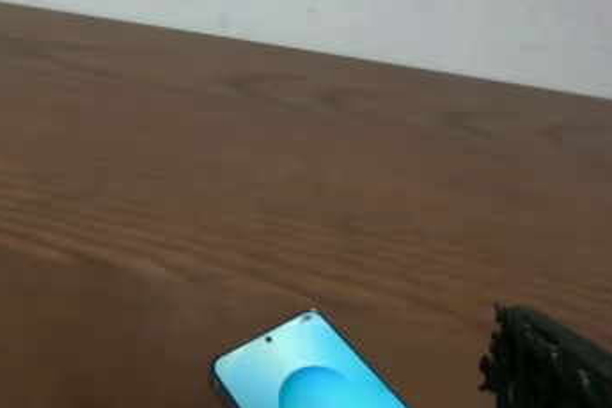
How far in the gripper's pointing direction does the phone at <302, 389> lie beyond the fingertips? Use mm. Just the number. 114
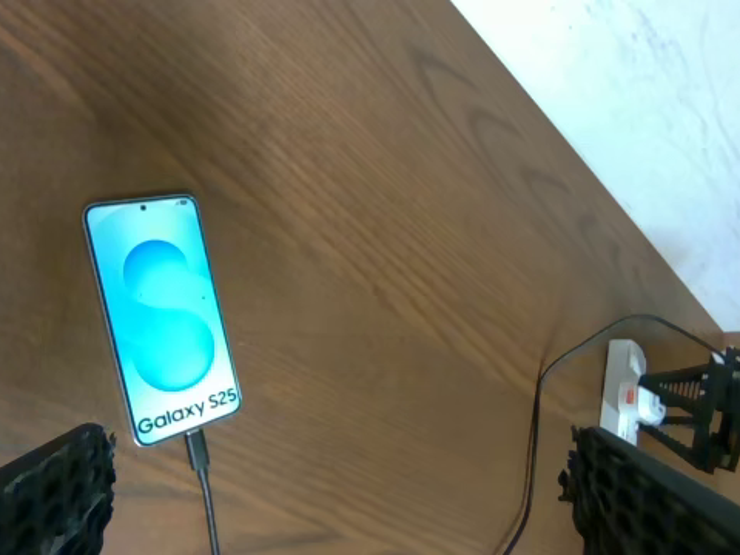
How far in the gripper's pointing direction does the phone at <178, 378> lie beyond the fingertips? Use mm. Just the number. 179
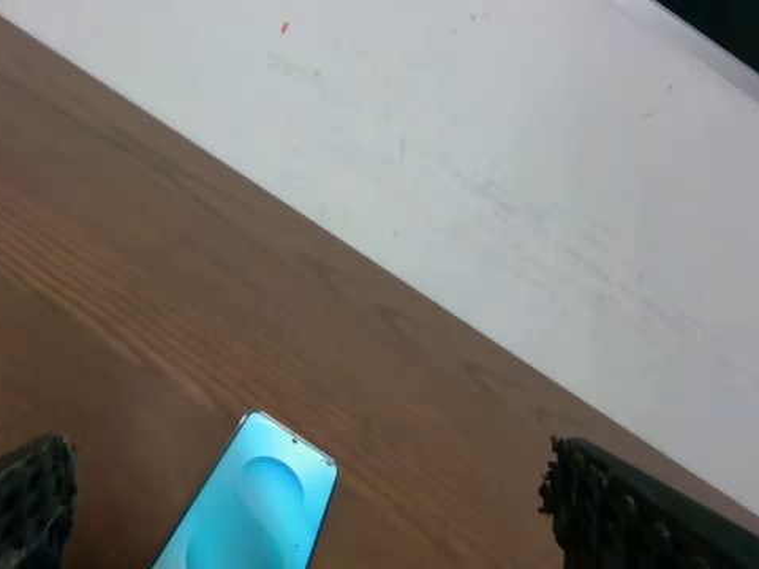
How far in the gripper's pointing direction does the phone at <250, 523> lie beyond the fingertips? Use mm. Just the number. 114
